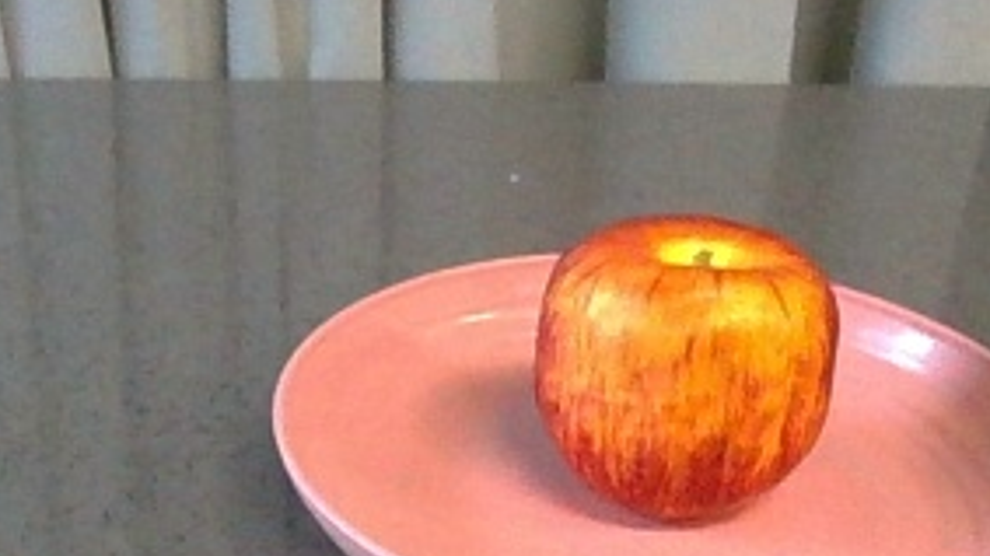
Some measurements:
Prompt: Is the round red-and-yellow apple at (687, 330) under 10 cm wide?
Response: Yes.

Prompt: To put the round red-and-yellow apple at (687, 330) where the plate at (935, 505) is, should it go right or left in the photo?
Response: right

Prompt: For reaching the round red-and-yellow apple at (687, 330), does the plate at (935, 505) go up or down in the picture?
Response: up

